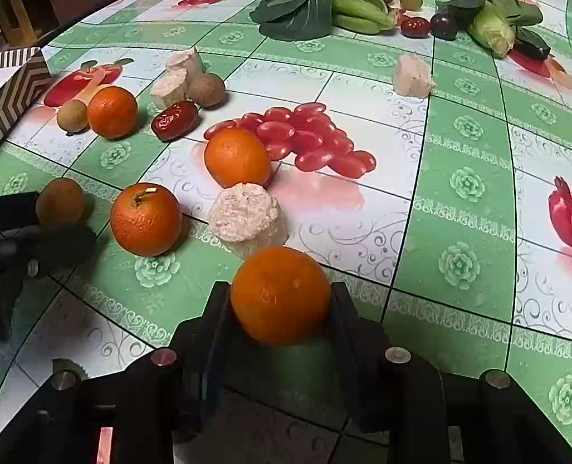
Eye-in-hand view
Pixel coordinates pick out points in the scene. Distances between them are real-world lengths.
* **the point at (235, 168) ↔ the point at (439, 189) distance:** 10.0 centimeters
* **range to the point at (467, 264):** 13.6 centimeters
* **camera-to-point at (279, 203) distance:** 15.8 centimeters
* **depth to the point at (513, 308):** 12.3 centimeters
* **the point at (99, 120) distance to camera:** 17.3 centimeters
